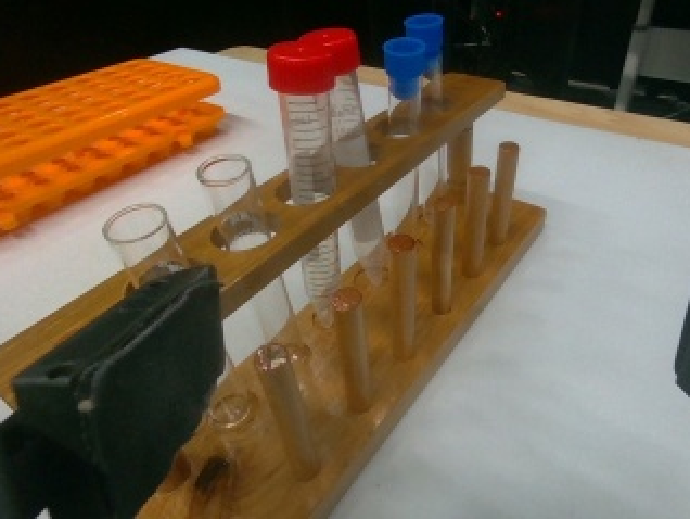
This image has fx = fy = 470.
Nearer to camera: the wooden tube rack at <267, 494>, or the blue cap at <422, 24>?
The wooden tube rack is the nearer one.

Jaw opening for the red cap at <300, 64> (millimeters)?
Roughly 20 millimeters.

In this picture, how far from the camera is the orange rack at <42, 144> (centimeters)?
Its depth is about 30.8 centimeters.

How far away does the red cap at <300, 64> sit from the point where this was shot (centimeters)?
14.0 centimeters, roughly.

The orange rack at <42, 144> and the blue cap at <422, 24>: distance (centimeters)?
~27.1 centimeters

